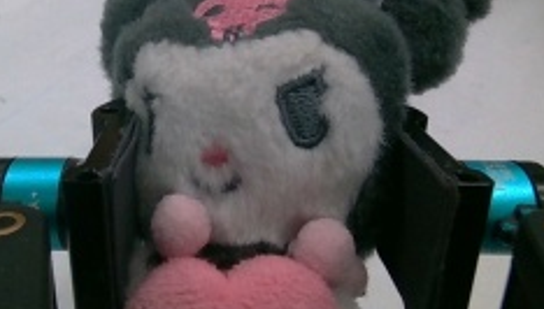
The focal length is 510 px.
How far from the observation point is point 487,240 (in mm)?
84

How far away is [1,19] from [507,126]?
0.29 metres

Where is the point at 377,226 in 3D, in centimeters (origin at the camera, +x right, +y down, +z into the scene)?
(1.8, 1.2, 9.4)

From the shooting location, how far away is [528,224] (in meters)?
0.07

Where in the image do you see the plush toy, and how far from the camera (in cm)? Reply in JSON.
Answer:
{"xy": [252, 121], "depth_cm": 7.8}

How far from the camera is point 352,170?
8.4 centimetres

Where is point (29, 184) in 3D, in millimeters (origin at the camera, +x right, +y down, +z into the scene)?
(-38, 5, 75)

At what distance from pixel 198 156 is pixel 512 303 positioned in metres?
0.05

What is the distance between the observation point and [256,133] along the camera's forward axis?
0.08 m

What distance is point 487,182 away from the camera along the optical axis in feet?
0.25

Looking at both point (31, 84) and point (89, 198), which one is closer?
point (89, 198)

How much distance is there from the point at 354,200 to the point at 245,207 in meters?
0.02

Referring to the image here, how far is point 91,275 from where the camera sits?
0.07m

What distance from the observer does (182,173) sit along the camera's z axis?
0.260 ft

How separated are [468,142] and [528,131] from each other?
0.119 feet

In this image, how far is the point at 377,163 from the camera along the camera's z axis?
0.289 ft
